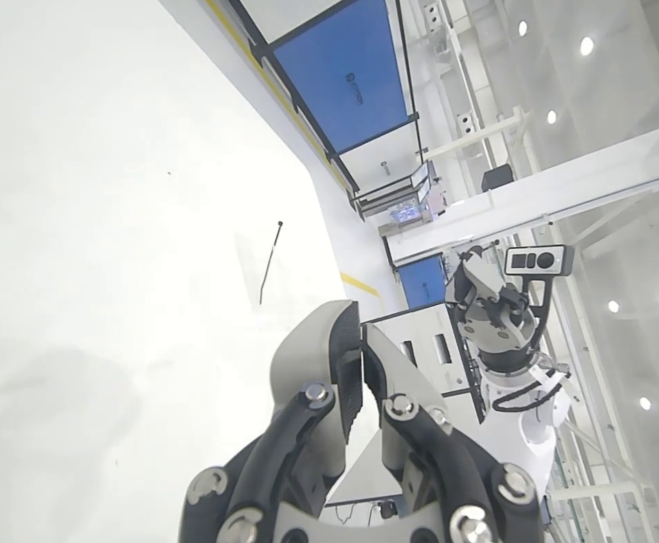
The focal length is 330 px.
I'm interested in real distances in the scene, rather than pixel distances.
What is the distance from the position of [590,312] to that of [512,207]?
1.910 meters

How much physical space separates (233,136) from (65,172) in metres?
0.252

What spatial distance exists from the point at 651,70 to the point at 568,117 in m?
1.088

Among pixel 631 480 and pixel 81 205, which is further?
pixel 631 480

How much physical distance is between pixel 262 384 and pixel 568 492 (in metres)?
5.307

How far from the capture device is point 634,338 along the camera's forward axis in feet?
10.043

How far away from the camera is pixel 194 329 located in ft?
0.874

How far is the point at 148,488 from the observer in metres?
0.183

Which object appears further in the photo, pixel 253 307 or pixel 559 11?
pixel 559 11

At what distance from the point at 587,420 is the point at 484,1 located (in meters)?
5.948

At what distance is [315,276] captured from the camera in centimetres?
55.3

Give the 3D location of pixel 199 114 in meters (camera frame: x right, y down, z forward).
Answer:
(-0.138, -0.166, 0.383)

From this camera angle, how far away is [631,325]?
3.101 m

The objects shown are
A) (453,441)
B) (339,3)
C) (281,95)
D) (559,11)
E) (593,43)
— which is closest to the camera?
(453,441)

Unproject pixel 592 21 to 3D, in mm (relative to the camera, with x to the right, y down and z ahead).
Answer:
(2470, -2354, 3032)

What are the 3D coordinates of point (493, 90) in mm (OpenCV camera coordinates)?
(2275, -2471, 4524)

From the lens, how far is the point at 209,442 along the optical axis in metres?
0.234

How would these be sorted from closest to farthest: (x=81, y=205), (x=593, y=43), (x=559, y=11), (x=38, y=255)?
1. (x=38, y=255)
2. (x=81, y=205)
3. (x=593, y=43)
4. (x=559, y=11)

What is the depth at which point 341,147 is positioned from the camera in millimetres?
2998

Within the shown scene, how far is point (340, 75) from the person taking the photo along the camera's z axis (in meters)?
2.366

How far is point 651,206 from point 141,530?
13.635 feet

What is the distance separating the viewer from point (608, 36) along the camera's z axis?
112.93 inches

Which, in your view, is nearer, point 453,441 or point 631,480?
point 453,441
